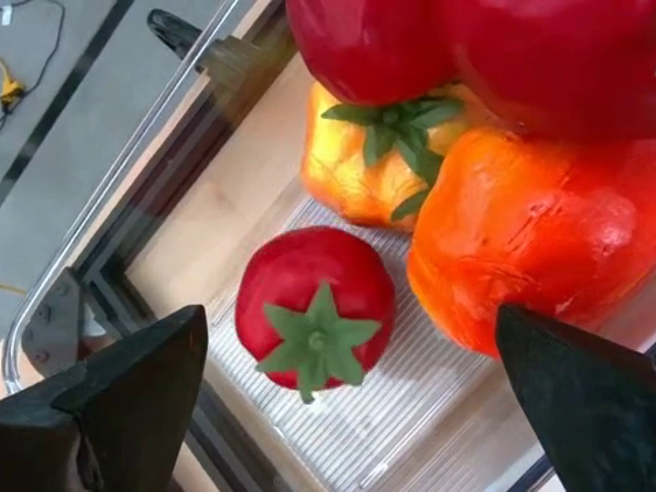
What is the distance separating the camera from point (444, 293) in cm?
12.0

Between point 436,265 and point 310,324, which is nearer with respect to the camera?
point 436,265

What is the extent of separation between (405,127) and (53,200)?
5.379 ft

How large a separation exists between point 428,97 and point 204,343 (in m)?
0.105

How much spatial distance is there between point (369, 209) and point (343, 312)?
0.039 metres

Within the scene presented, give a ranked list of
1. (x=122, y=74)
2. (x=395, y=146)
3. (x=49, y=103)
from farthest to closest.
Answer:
(x=49, y=103) → (x=122, y=74) → (x=395, y=146)

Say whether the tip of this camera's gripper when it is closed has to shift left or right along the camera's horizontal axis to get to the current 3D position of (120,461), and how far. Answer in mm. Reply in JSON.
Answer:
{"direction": "left", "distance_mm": 39}

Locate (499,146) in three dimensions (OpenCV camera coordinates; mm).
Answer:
(42, -24, 111)

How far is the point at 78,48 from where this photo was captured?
1517mm

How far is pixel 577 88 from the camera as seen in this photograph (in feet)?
0.269

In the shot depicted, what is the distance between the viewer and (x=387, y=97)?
133mm

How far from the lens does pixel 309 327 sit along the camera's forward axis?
15.1 cm

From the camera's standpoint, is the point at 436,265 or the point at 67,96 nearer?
the point at 436,265

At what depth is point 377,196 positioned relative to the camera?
158mm

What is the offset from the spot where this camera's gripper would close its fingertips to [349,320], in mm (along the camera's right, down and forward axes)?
(1, 5, 43)

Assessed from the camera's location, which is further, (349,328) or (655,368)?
(349,328)

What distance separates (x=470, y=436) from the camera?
0.643 ft

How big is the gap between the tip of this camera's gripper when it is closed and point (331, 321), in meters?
0.042

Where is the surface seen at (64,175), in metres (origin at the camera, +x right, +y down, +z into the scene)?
(-0.895, -0.239, 1.465)

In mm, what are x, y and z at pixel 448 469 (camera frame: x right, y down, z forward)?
(54, 100, 197)

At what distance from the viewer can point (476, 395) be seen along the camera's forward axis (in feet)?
0.647

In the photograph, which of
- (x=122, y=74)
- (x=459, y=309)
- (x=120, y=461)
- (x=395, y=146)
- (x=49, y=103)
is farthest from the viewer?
(x=49, y=103)

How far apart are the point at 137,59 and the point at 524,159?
1578 mm

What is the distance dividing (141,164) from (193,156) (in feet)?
0.106

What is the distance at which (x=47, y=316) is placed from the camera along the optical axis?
0.268 meters

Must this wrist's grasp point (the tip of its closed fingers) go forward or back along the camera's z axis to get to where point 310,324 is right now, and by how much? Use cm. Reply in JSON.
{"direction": "forward", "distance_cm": 4.1}
